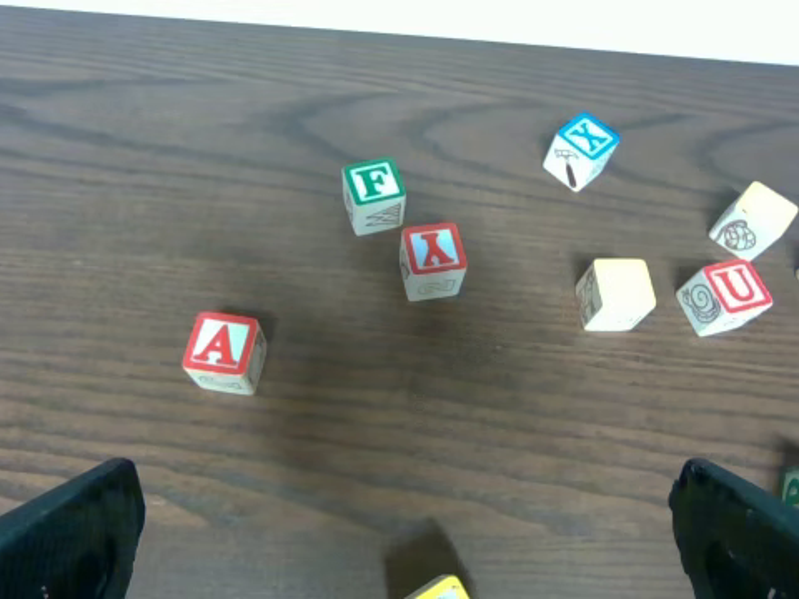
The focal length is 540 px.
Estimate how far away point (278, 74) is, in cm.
38.7
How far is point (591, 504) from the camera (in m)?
0.26
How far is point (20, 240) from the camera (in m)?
0.31
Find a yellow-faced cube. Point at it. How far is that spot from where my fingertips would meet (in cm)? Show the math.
Where the fingertips would meet: at (398, 491), depth ≈ 9.5 cm
Yellow-faced cube: at (616, 293), depth ≈ 28.4 cm
Ahead = object depth − fingertip depth = 28.4 − 9.5 = 18.9 cm
Right of the fingertips ≈ 11.3 cm
Down from the fingertips ≈ -3.7 cm
Distance = √(ahead² + right² + down²) = √(18.9² + 11.3² + (-3.7)²) = 22.3 cm
